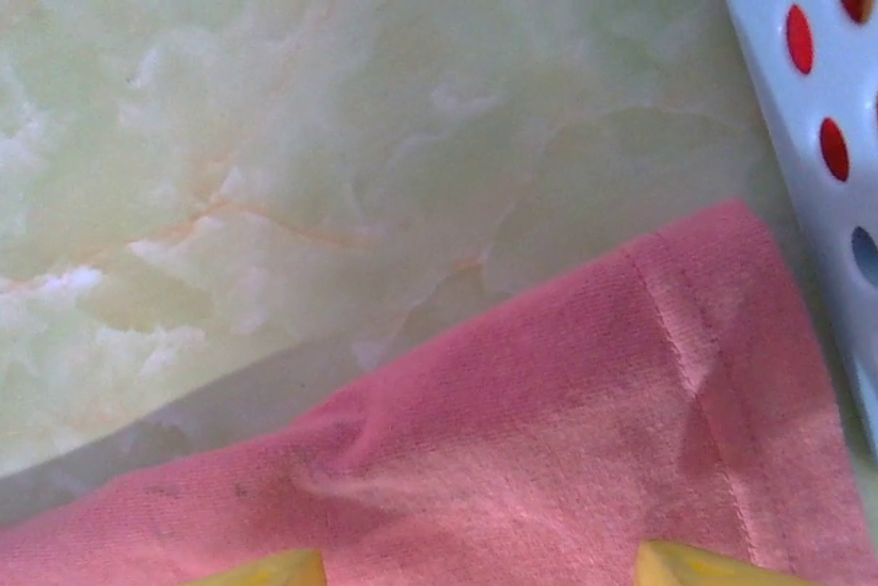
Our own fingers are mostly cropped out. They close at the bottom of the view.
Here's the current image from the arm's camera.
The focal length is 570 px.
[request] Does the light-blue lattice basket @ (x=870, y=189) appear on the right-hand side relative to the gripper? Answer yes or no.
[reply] yes
